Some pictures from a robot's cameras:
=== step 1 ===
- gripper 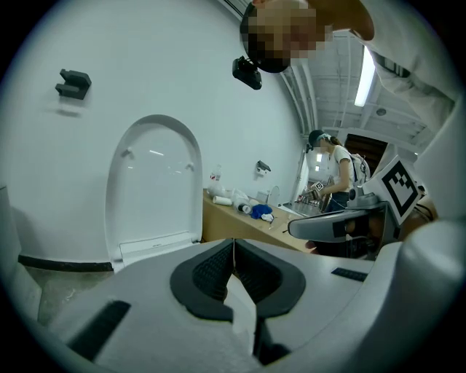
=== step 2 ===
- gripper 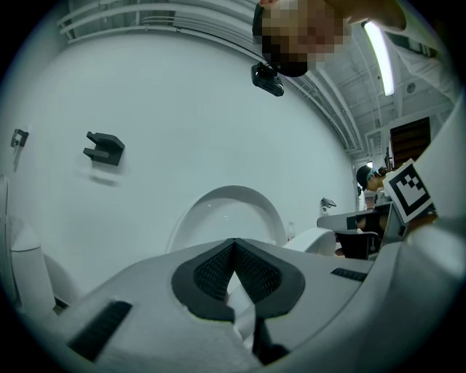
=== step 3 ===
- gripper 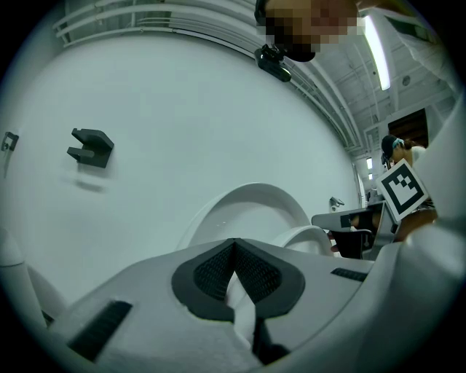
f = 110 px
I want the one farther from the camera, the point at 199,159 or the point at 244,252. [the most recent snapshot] Of the point at 199,159 and the point at 244,252, the camera is farther from the point at 199,159.
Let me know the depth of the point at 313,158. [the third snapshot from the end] The image puts the point at 313,158 at a depth of 398.7cm.
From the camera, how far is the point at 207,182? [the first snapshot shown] The camera sees the point at 207,182 at a depth of 85.8cm.
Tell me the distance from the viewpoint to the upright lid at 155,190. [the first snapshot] The camera depth at the upright lid at 155,190 is 36.8cm.
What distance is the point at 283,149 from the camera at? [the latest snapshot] The camera depth at the point at 283,149 is 63.8cm.
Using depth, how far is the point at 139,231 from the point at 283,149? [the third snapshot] The distance separating the point at 139,231 and the point at 283,149 is roughly 78.7cm.
